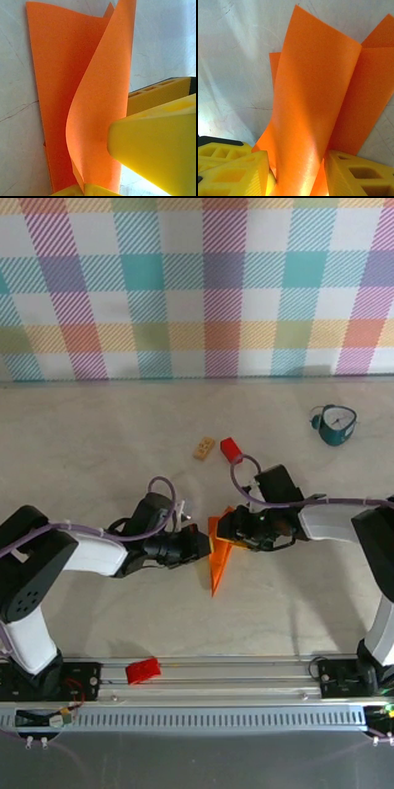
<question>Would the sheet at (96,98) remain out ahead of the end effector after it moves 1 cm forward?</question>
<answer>yep</answer>
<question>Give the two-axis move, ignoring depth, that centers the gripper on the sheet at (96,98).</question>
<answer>right 0.6 cm / up 3.9 cm</answer>
